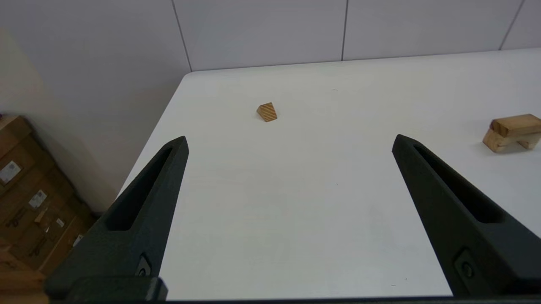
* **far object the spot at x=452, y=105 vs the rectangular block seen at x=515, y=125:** The spot at x=452, y=105
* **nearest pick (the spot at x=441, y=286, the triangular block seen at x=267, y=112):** The spot at x=441, y=286
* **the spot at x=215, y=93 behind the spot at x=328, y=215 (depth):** 10.4 inches
